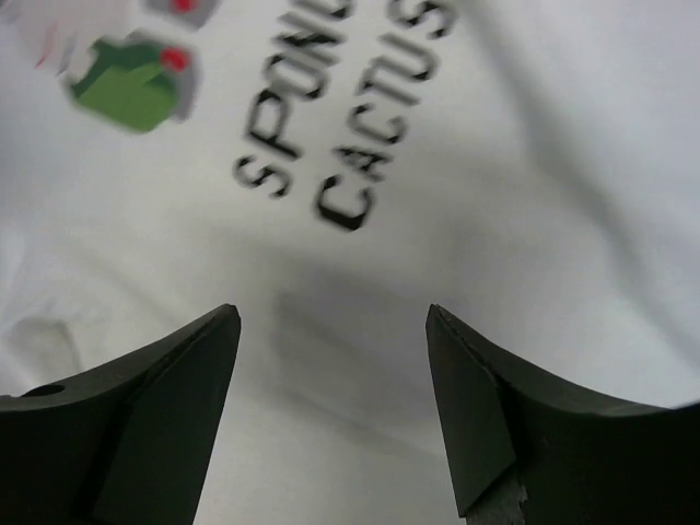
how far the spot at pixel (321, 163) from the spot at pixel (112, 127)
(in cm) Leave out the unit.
8.7

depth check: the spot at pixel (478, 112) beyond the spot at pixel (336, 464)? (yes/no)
no

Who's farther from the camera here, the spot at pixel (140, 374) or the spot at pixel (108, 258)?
spot at pixel (108, 258)

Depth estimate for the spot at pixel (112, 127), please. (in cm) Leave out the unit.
17.0

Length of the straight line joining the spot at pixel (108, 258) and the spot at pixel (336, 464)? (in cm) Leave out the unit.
14.8

